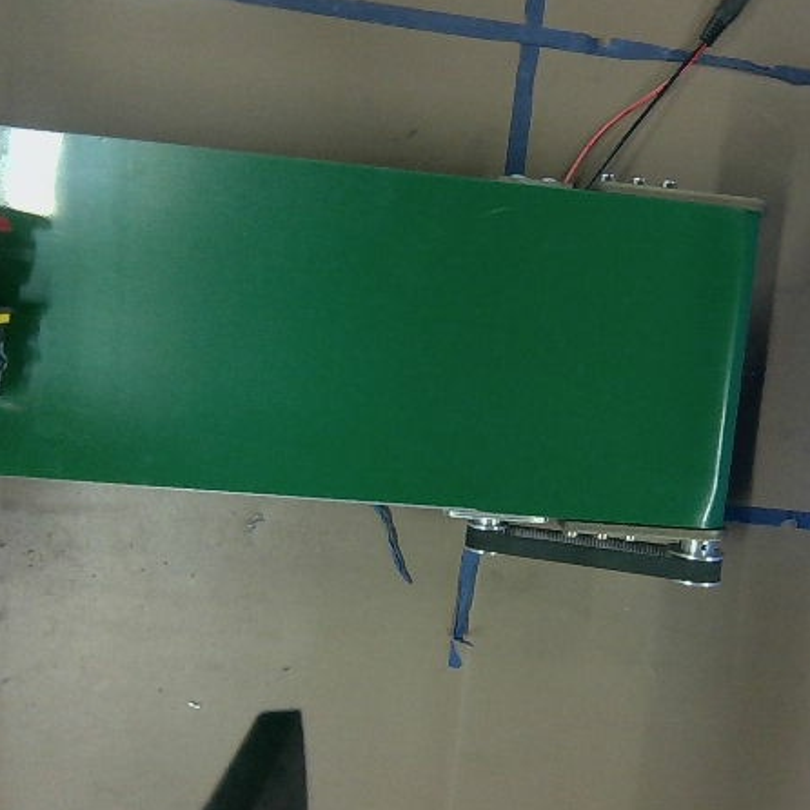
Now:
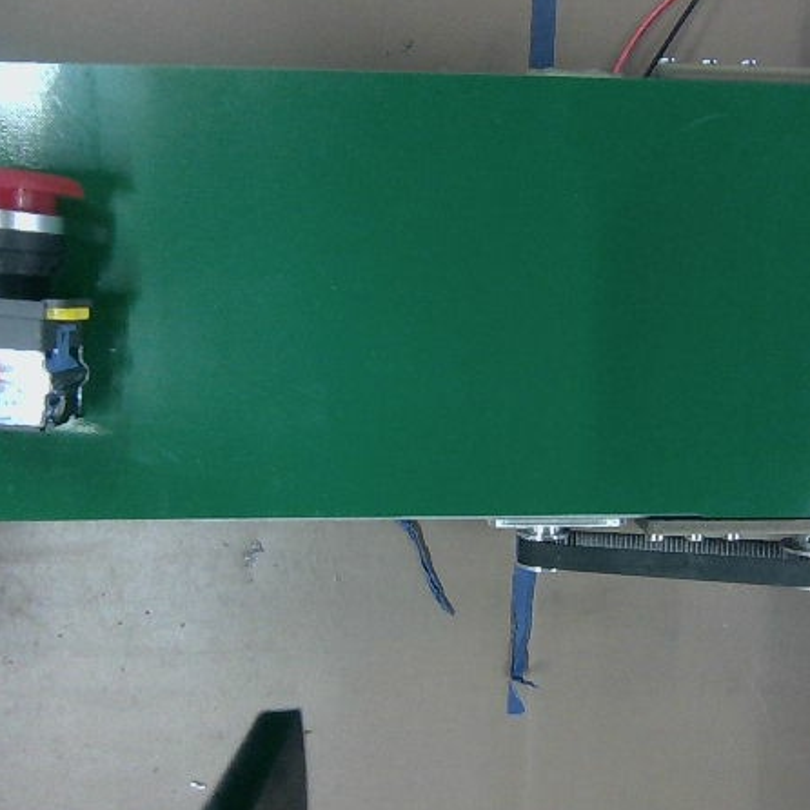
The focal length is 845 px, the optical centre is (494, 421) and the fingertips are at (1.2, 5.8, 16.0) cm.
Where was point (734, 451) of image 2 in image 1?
[634, 473]
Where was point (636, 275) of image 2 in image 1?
[565, 335]
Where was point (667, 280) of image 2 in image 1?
[588, 340]
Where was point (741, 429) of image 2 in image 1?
[641, 456]
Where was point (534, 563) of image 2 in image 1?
[478, 547]
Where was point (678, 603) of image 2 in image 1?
[590, 588]
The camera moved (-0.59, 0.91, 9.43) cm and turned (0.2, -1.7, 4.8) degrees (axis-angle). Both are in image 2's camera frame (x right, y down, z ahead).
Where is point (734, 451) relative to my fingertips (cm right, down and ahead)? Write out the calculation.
In image 1: (634, 473)
Lens distortion: small
Without the rotation = (634, 473) rotated by (-0.2, 1.7, -4.8) degrees = (664, 463)
Disparity in x = 664 - 734 = -70 px
Pixels from centre = 664 - 494 = 170 px
Depth = (focal length × move right - pixels from centre × move ahead) / disparity = (845 × (-0.59) - 170 × 9.43) / (-70) = (-498.55 - 1603.1) / (-70) = -2101.65 / (-70) = 30.0 cm
Right of the camera = (x - centre x) × depth / focal length = (734 - 494) × 30.0 / 845 = 8.5 cm
Down from the camera = (y - centre y) × depth / focal length = (451 - 421) × 30.0 / 845 = 1.1 cm
Offset = (right, down, depth) - fingertips = (8.5, 1.1, 30.0) - (1.2, 5.8, 16.0) = (7.3, -4.7, 14.0) cm
Between the fingers? no
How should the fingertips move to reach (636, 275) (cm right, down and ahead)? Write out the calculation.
In image 1: (565, 335)
Lens distortion: small
Without the rotation = (565, 335) rotated by (-0.2, 1.7, -4.8) degrees = (583, 331)
Disparity in y = 331 - 275 = 56 px
Pixels from centre = 331 - 421 = -90 px
Depth = (focal length × move down - pixels from centre × move ahead) / disparity = (845 × 0.91 - (-90) × 9.43) / 56 = (768.95 - (-848.7)) / 56 = 1617.65 / 56 = 28.9 cm
Right of the camera = (x - centre x) × depth / focal length = (636 - 494) × 28.9 / 845 = 4.9 cm
Down from the camera = (y - centre y) × depth / focal length = (275 - 421) × 28.9 / 845 = -5.0 cm
Offset = (right, down, depth) - fingertips = (4.9, -5.0, 28.9) - (1.2, 5.8, 16.0) = (3.7, -10.8, 12.9) cm
Between the fingers? no
